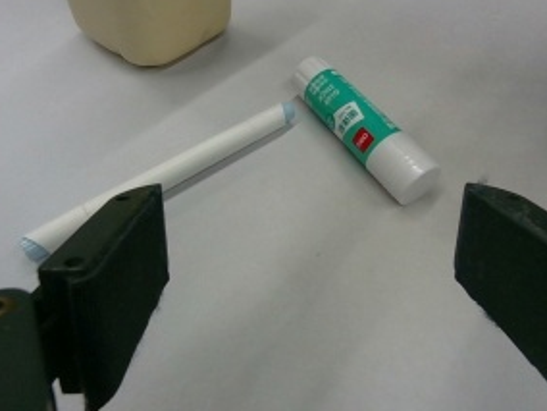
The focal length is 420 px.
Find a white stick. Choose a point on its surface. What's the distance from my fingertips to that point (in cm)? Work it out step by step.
Where the fingertips would meet: pixel (314, 207), depth ≈ 11.4 cm
White stick: pixel (178, 168), depth ≈ 20.1 cm
Forward = object depth - fingertip depth = 20.1 - 11.4 = 8.7 cm
Right of the fingertips ≈ -5.8 cm
Down from the fingertips ≈ -1.3 cm
Distance = √(forward² + right² + down²) = √(8.7² + (-5.8)² + (-1.3)²) = 10.5 cm
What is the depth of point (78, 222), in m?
0.180
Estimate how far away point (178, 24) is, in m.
0.242
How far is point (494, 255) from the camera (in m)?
0.086
